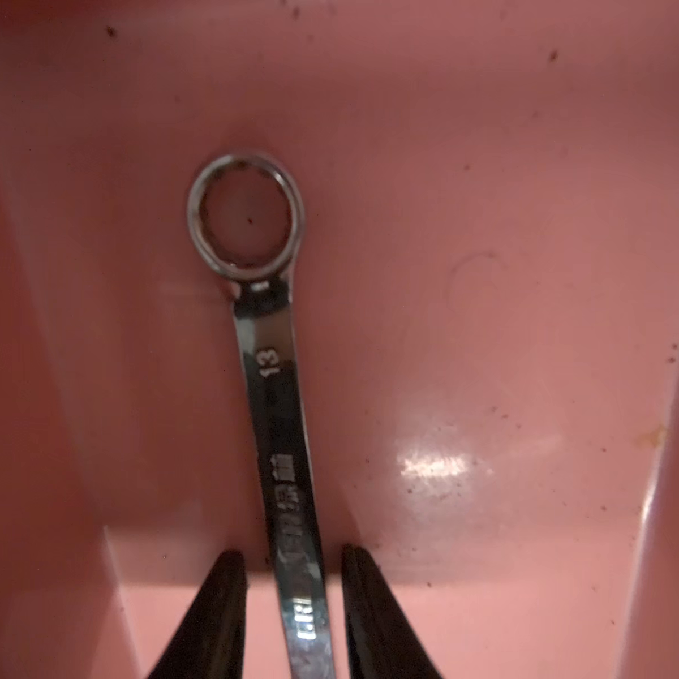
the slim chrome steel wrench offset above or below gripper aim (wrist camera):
Up by 7 centimetres.
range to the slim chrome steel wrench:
7 centimetres.
